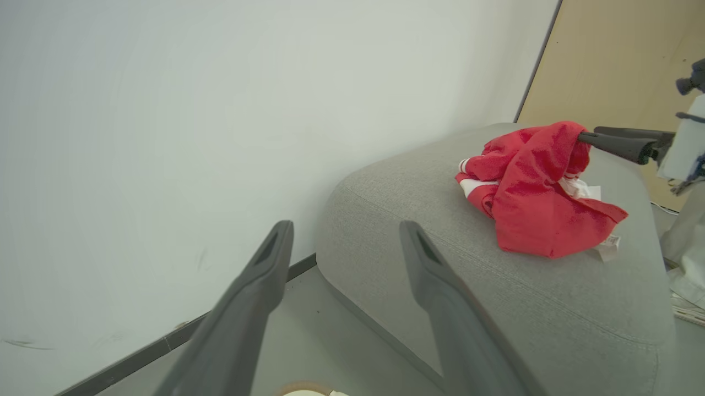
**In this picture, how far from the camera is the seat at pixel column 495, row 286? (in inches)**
13.2 in

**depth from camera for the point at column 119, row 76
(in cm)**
29.8 cm

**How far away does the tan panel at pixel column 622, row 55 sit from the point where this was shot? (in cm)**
122.0 cm

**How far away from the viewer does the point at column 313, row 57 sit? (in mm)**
467 mm

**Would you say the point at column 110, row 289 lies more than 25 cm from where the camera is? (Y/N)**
Y

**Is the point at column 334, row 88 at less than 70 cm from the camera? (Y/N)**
Y

